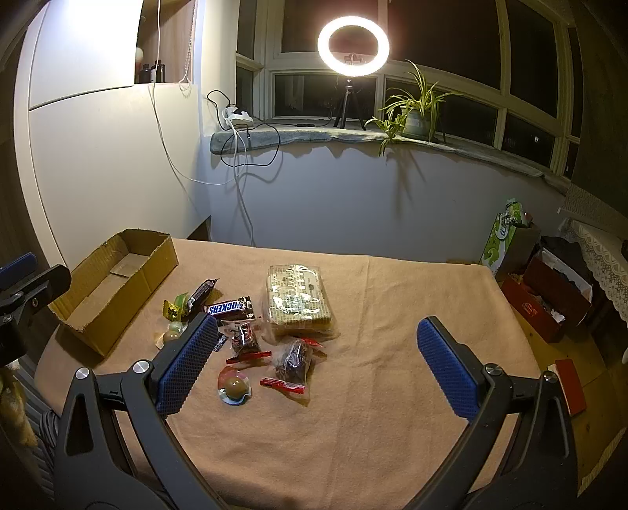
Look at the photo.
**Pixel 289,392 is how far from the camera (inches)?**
Approximately 9.1 in

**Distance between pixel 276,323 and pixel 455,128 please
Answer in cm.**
Approximately 168.5 cm

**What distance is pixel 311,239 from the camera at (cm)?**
Approximately 90.6 cm

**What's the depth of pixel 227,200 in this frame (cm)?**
Approximately 86.9 cm

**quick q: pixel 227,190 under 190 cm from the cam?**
Yes

